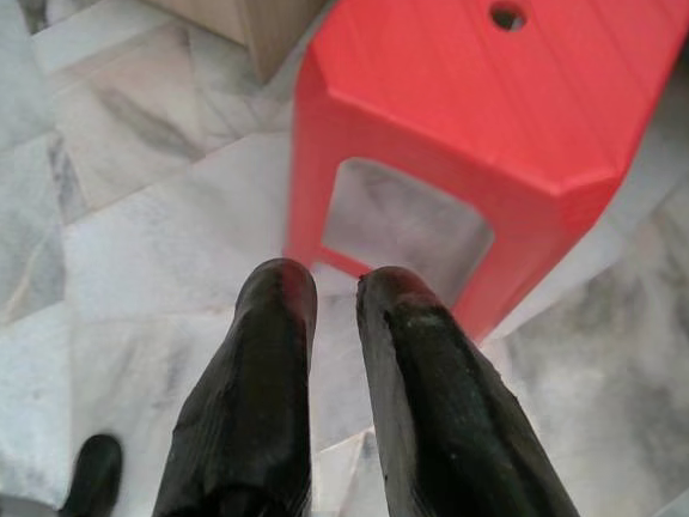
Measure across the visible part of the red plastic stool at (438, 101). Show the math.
Actual size ≈ 25.4 cm
Edges: (310, 46), (620, 181)
Apparent size = √((620 − 310)² + (181 − 46)²) = 338 px
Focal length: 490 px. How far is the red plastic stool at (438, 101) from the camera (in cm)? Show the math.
Depth = focal length × actual size / apparent size = 490 × 25.4 / 338 = 36.8 cm
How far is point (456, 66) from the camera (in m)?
0.378
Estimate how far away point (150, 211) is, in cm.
83.3
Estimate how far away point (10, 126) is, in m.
0.896
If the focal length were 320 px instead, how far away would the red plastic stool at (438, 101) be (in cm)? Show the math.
Depth = focal length × actual size / apparent size = 320 × 25.4 / 338 = 24.0 cm
